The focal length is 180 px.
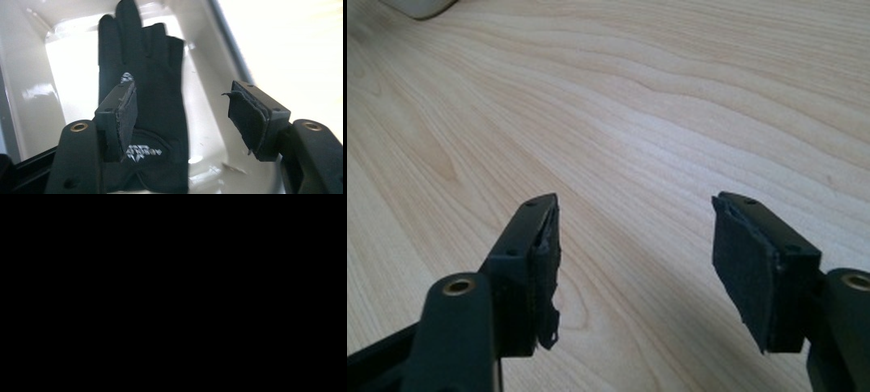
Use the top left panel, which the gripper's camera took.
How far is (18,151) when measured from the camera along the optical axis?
0.124 meters

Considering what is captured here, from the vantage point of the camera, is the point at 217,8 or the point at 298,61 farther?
the point at 298,61

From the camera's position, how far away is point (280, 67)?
26.6 cm

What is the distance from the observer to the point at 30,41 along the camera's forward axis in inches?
7.30

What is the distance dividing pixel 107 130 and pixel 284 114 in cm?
7.5

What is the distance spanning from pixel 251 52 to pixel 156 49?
14.8cm

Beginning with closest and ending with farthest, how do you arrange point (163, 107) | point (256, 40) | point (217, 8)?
point (217, 8)
point (163, 107)
point (256, 40)

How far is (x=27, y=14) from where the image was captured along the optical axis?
0.183 metres

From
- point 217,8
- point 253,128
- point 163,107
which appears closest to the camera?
point 253,128

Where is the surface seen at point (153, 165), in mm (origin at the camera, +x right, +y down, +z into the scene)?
(-19, 71, 183)

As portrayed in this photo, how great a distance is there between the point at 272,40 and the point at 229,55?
16.0cm

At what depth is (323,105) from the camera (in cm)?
26.5

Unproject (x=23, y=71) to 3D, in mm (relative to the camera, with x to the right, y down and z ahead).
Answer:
(-134, -23, 158)

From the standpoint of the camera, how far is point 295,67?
0.886ft

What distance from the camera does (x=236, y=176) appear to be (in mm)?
205

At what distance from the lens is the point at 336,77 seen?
279 mm

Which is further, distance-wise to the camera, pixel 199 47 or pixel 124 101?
pixel 199 47

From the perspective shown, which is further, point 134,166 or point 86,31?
point 86,31

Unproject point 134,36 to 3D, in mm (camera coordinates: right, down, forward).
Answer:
(-46, -74, 215)

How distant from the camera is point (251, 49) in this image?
0.866 ft

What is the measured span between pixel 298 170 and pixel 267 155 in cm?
1.5

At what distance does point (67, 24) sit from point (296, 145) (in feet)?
0.857

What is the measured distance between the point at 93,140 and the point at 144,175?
5.26 inches
